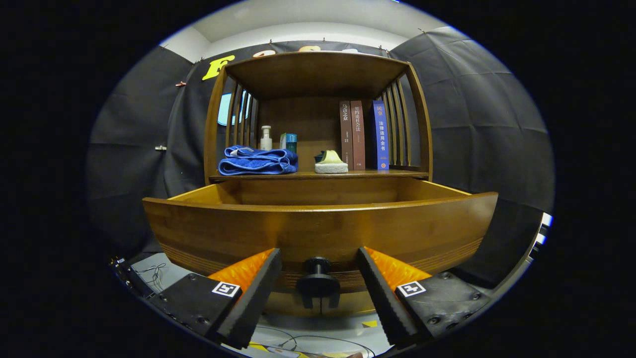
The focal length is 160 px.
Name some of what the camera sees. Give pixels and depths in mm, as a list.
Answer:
- countertop [397, 173]: 335 mm
- teal box [288, 142]: 529 mm
- folded blue towel [258, 161]: 337 mm
- wooden drawer [318, 226]: 130 mm
- wooden top shelf [318, 69]: 382 mm
- white pump bottle [266, 137]: 533 mm

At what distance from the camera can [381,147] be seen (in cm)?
48.3

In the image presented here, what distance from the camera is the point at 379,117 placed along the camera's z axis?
0.47 m

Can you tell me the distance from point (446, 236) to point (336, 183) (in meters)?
0.33

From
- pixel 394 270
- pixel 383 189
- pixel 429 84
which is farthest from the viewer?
pixel 429 84

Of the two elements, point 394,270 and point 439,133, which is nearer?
point 394,270

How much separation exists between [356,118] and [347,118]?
31 mm

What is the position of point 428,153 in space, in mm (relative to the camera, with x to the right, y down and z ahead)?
(255, -88, 322)

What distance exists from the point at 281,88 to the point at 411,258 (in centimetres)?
68.6

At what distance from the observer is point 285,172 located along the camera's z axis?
13.61 inches

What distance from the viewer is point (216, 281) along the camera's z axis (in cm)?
6.4

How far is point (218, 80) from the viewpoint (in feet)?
0.89

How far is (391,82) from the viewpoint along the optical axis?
0.43m

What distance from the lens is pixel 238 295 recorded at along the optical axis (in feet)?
0.19

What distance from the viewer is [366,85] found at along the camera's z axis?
0.49m

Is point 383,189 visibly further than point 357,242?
Yes

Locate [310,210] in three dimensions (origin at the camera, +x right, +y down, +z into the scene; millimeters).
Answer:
(-9, 22, 128)

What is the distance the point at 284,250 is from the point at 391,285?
0.10 meters
